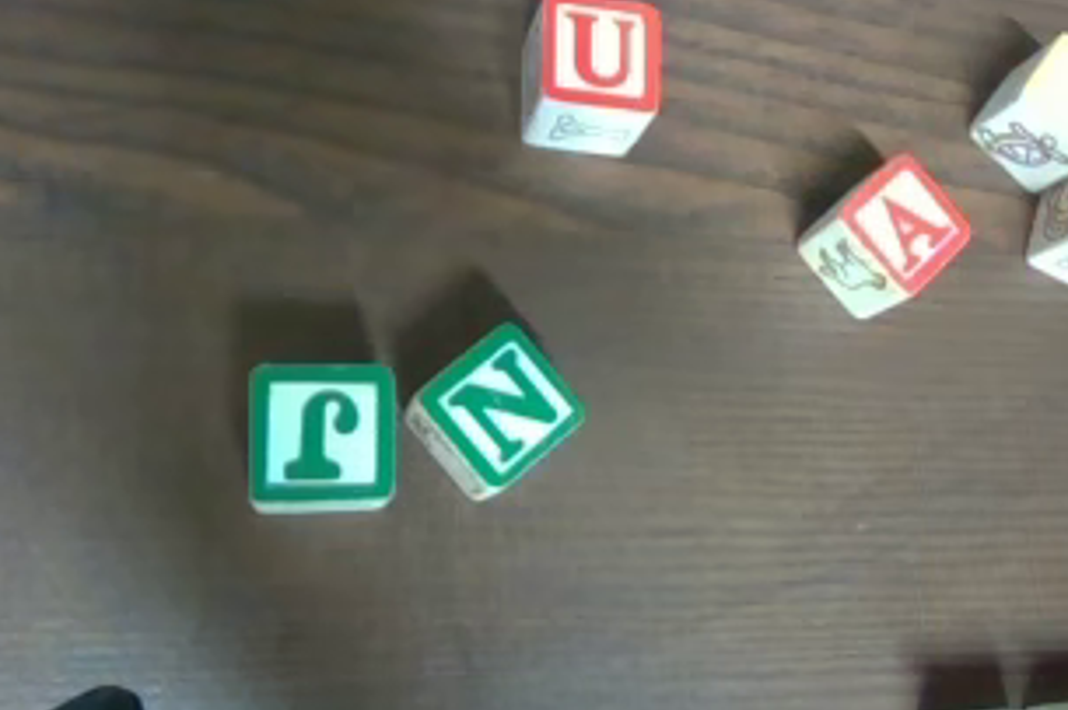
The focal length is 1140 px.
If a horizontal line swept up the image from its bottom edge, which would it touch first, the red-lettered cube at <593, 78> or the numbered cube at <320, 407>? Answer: The numbered cube
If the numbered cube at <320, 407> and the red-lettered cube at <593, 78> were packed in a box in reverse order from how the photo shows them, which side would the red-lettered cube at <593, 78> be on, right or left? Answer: Left
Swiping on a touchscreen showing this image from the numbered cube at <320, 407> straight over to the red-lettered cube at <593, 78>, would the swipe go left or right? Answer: Right
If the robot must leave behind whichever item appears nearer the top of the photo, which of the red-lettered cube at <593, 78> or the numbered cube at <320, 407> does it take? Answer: The numbered cube
